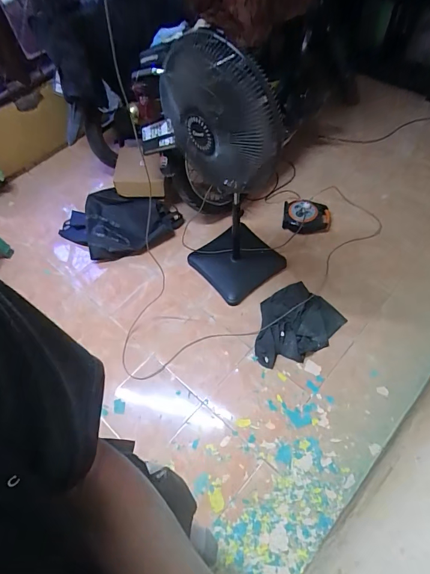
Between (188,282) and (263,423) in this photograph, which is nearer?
(263,423)

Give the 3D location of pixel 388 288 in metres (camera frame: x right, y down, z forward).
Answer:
(0.806, 0.007, 1.668)

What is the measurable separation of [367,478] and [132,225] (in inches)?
57.56

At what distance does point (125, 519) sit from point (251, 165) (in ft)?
3.642

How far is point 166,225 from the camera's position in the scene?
6.067 ft

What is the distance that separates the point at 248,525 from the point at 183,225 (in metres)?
1.333

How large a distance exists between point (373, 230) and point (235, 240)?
0.709 meters

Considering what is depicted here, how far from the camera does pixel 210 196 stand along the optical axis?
76.28 inches

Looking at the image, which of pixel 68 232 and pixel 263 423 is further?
pixel 68 232

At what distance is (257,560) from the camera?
1.143 meters

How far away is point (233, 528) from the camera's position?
1.188m

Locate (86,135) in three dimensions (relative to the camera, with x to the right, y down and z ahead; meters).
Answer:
(-0.654, -0.770, 1.828)

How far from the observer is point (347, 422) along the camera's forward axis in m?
1.345

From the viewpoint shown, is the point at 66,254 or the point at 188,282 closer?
the point at 188,282

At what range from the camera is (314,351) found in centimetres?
151.2

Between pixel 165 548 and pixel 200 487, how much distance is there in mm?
1047

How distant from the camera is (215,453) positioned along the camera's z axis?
132.3 cm

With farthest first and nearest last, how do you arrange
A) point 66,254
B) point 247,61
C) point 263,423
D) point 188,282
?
point 66,254 → point 188,282 → point 263,423 → point 247,61

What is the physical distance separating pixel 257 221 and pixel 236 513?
52.97 inches

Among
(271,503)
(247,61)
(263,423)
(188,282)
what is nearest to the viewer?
(247,61)

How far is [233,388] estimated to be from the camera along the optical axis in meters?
1.438

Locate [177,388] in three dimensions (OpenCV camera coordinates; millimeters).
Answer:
(-151, 410, 1443)

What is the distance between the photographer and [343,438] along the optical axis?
1.317 meters
